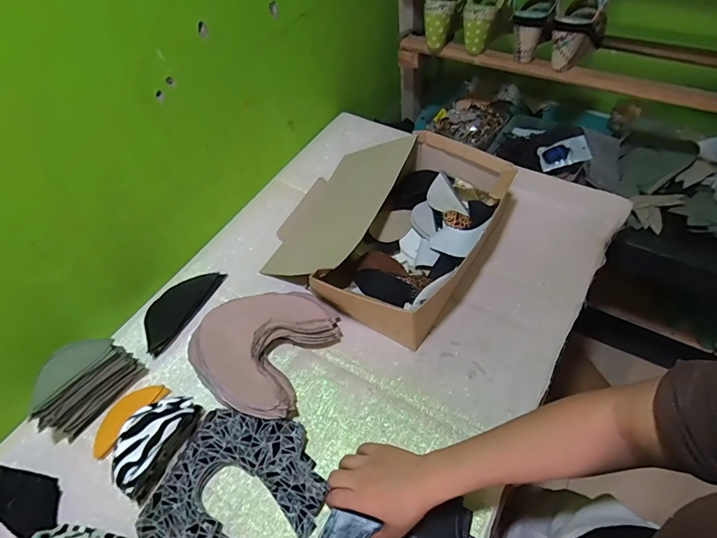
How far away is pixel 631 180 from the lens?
90.0cm

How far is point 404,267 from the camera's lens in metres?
0.700

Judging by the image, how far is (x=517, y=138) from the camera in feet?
3.286

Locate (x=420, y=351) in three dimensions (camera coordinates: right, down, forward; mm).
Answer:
(91, 121, 624)

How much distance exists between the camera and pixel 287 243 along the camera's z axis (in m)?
0.770

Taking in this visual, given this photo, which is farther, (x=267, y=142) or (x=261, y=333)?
(x=267, y=142)

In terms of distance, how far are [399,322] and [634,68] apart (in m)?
0.775

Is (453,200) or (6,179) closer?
(6,179)

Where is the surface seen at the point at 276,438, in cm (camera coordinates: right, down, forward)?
(-10.2, 21.3, 54.0)

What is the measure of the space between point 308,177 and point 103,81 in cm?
39.1

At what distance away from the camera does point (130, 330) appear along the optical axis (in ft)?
2.350

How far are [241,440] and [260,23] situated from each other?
2.097 feet

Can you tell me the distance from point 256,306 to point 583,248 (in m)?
0.533

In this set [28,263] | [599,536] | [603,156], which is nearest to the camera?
[599,536]

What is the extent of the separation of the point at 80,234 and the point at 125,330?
0.696 ft

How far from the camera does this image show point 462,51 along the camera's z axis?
869 millimetres

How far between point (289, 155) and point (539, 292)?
54.6 cm

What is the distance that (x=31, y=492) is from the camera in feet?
1.747

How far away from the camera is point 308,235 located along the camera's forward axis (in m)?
0.772

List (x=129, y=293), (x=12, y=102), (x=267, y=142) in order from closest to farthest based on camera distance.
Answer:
(x=12, y=102), (x=129, y=293), (x=267, y=142)

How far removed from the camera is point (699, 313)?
3.285ft

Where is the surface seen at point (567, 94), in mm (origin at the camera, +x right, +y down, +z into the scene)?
(539, -449, 1095)

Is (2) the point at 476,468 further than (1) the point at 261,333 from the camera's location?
No
